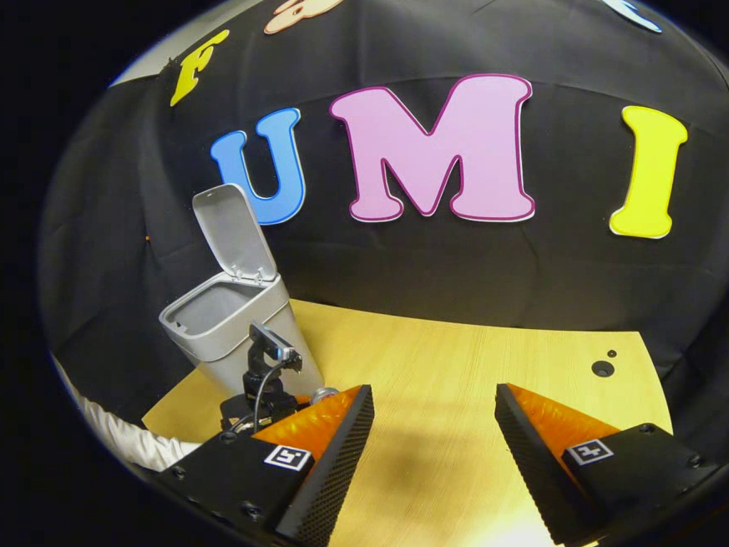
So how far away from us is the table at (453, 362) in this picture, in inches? 21.5 inches
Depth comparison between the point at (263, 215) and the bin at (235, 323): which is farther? the point at (263, 215)
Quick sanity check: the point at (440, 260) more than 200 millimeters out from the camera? yep
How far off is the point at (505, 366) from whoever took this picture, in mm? 490 millimeters
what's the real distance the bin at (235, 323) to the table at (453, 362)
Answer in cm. 45.2 centimeters
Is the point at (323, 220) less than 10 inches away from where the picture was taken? nope
